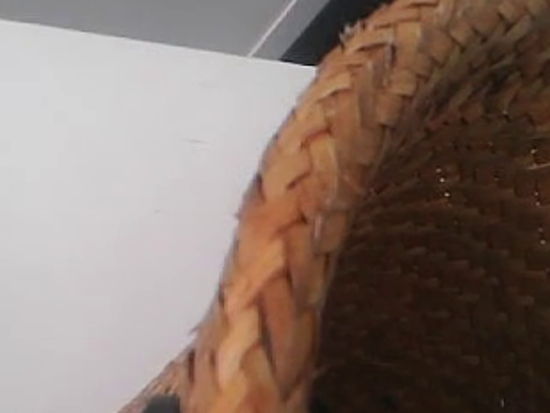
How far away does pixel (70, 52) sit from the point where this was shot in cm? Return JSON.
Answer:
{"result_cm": 48}
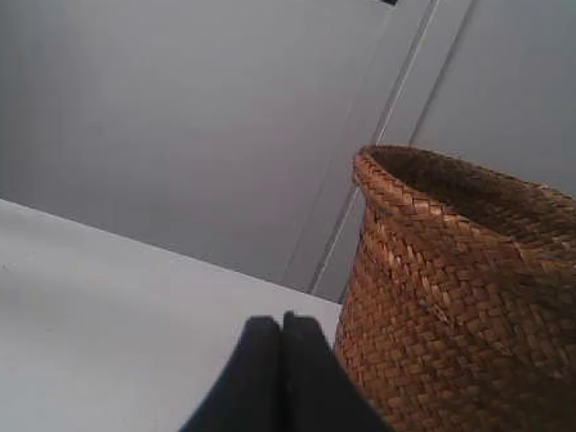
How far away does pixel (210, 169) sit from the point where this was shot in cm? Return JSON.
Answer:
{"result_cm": 106}
